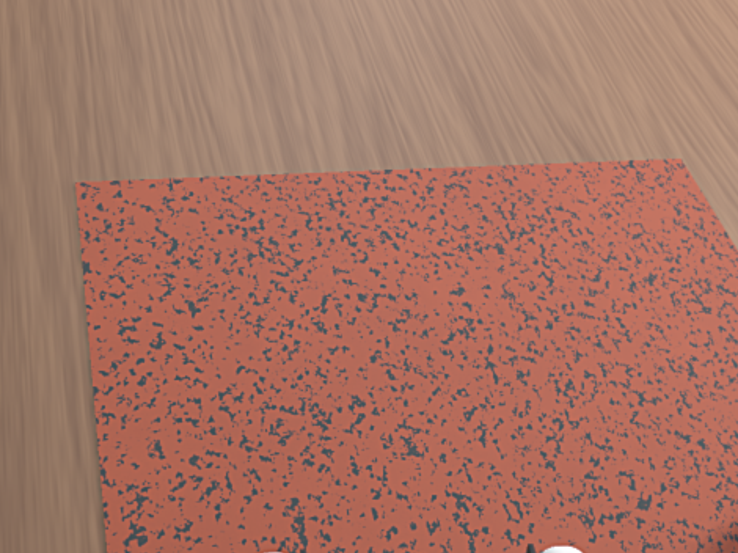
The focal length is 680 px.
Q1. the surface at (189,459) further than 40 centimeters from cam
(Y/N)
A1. N

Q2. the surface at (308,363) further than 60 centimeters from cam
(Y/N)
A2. N

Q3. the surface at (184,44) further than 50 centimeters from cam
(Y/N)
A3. N

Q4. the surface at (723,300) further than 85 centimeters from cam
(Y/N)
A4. N

